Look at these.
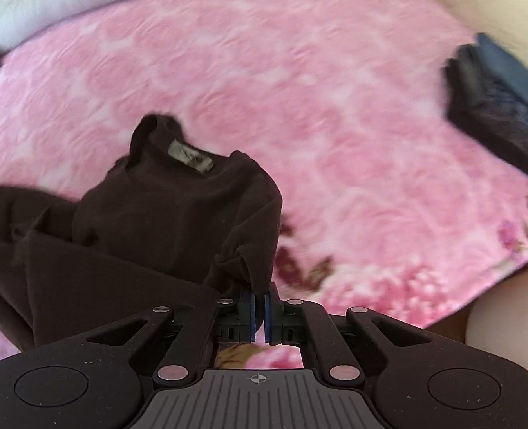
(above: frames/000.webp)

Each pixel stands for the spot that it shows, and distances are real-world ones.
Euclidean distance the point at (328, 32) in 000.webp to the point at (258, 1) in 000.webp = 17.1 cm
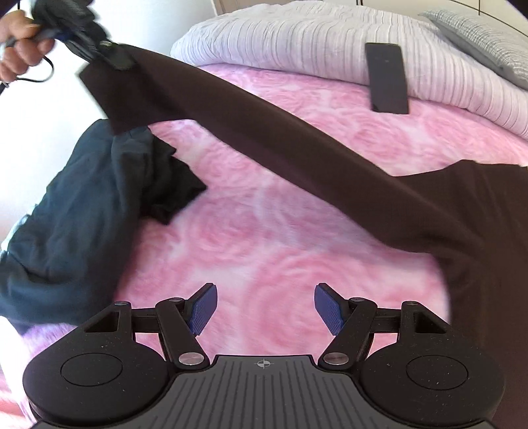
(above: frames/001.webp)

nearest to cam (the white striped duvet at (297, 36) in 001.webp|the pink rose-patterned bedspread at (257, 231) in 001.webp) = the pink rose-patterned bedspread
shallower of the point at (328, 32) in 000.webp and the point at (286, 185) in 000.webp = the point at (286, 185) in 000.webp
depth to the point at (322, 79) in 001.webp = 41.1 cm
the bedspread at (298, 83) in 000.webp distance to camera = 42.8 cm
